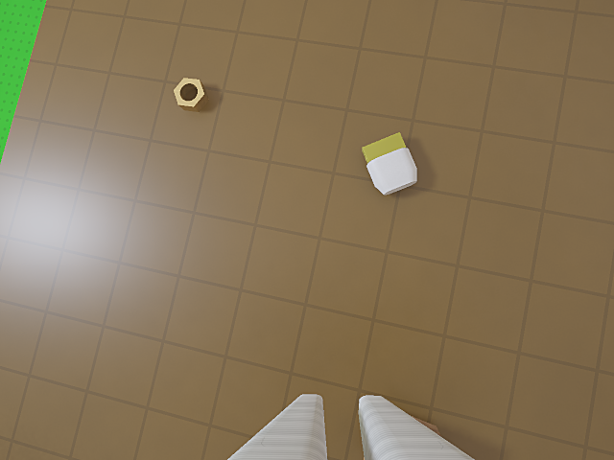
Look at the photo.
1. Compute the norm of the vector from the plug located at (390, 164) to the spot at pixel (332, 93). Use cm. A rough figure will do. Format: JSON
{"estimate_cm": 6}
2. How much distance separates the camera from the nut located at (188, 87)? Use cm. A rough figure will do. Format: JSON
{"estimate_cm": 26}
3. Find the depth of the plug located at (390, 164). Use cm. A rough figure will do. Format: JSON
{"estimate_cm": 23}
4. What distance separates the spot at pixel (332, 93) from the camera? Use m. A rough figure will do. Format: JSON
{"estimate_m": 0.26}
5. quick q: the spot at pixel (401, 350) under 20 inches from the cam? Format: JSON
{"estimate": true}
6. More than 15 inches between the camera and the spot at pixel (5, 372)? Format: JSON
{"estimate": false}
